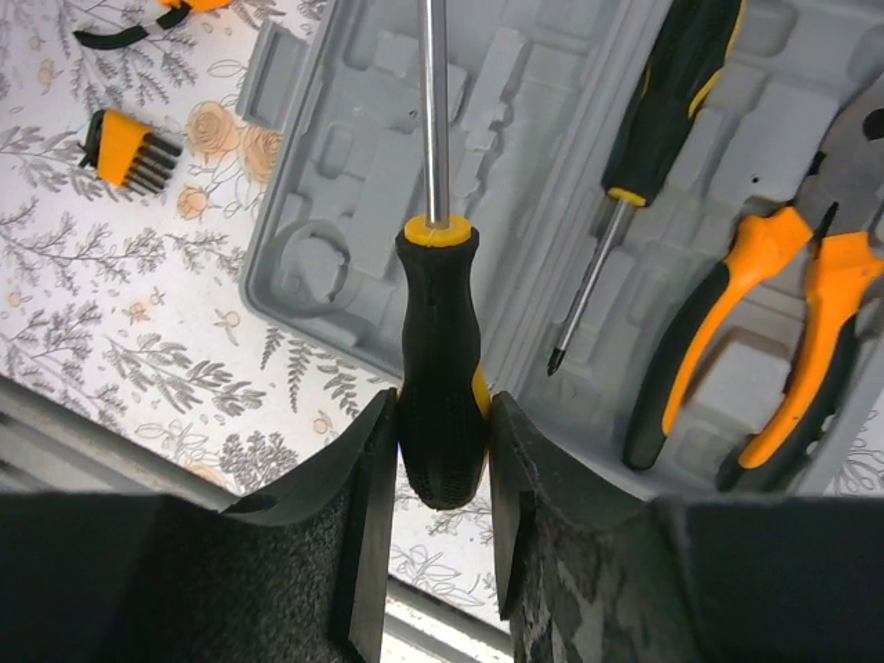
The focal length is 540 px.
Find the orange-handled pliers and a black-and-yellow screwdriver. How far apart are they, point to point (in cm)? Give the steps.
Orange-handled pliers: at (833, 213), depth: about 18.4 cm
Black-and-yellow screwdriver: at (698, 33), depth: about 18.3 cm
Offset across the image: about 7.7 cm
Depth offset = 18.4 - 18.3 = 0.1 cm
Straight-line distance = sqrt(offset across the image^2 + depth offset^2) = sqrt(7.7^2 + 0.1^2) = 7.7 cm
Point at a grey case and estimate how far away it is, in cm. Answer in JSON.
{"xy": [544, 72], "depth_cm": 21.7}
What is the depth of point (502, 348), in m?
0.218
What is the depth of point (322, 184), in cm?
24.9
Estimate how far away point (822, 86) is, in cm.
18.7
